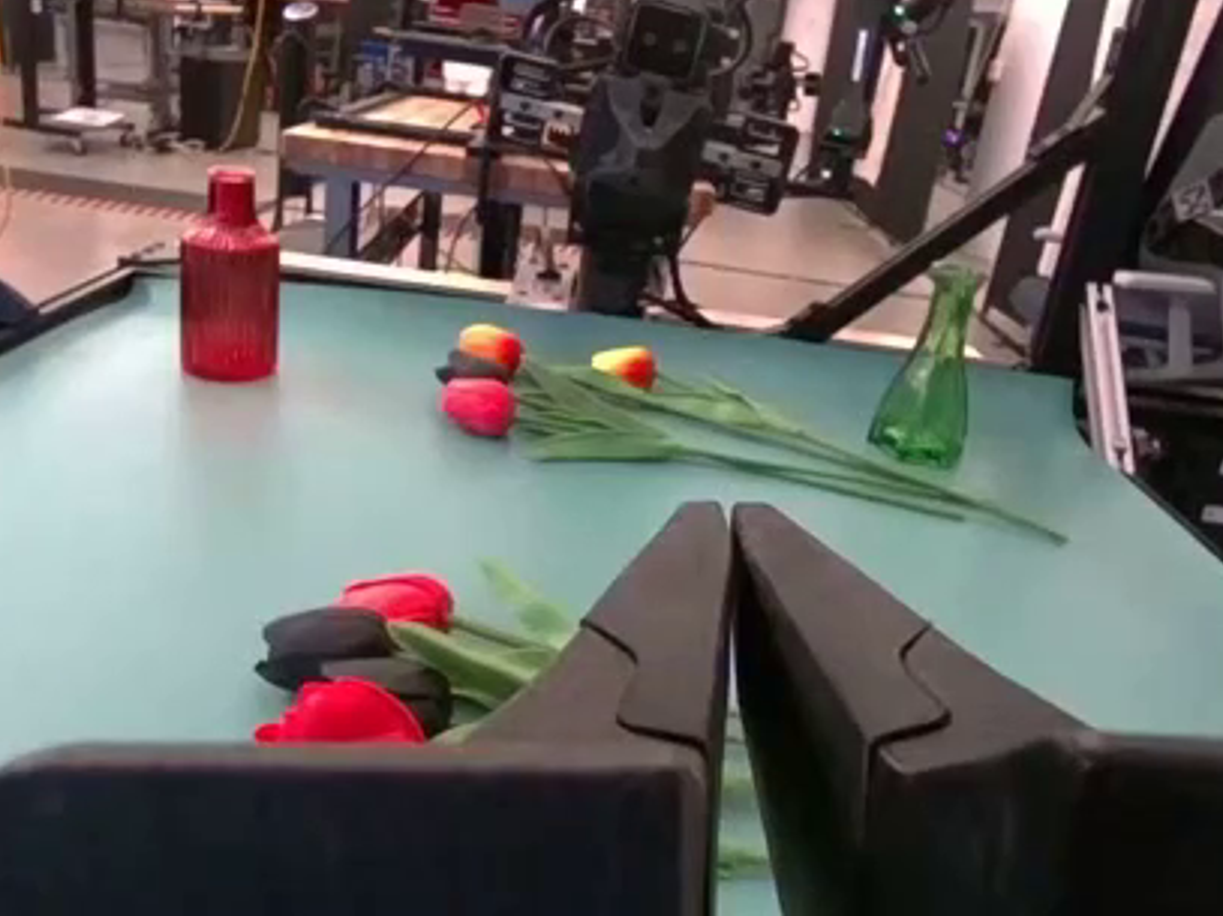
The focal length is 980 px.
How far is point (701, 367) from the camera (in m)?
0.718
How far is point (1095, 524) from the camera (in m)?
0.581
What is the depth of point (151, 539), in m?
0.423
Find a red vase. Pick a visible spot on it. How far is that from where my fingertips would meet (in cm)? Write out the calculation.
Where the fingertips would meet: pixel (736, 554), depth: about 11.0 cm
Red vase: pixel (226, 277), depth: about 58.6 cm
Ahead = object depth - fingertip depth = 58.6 - 11.0 = 47.6 cm
Right of the fingertips: about -26.3 cm
Down from the fingertips: about -8.3 cm
Straight-line distance = sqrt(ahead^2 + right^2 + down^2) = sqrt(47.6^2 + (-26.3)^2 + (-8.3)^2) = 55.0 cm
